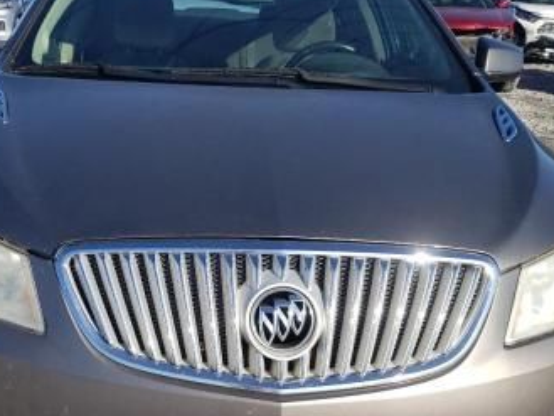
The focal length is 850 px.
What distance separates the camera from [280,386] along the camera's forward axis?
5.64 feet

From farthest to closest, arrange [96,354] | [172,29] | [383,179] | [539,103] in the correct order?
[539,103] → [172,29] → [383,179] → [96,354]

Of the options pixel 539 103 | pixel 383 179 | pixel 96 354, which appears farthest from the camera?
pixel 539 103

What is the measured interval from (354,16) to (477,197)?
148 centimetres

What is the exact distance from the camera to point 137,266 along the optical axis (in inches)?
70.0

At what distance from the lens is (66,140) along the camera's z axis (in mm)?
2262

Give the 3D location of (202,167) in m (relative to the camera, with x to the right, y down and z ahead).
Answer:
(-0.18, -0.10, 2.11)

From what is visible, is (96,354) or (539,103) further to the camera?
(539,103)

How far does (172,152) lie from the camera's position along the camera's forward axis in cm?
220

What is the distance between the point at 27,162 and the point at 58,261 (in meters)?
0.44

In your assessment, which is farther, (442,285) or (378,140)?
(378,140)

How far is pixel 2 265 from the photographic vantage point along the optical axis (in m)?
1.84

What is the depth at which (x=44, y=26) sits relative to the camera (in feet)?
10.4

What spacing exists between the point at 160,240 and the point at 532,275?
854 mm

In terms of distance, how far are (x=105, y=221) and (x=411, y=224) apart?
69 centimetres

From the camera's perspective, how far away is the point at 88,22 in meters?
3.23

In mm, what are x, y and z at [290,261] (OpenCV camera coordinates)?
(28, 114, 1786)

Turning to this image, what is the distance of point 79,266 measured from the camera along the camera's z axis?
179 cm

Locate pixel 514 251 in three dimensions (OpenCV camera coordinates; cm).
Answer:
(54, 10, 197)

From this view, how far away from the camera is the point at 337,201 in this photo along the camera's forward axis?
198 centimetres

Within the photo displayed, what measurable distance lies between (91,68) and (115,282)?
1.32 m

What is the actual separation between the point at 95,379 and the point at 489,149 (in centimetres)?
133

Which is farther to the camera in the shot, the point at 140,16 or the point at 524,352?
the point at 140,16
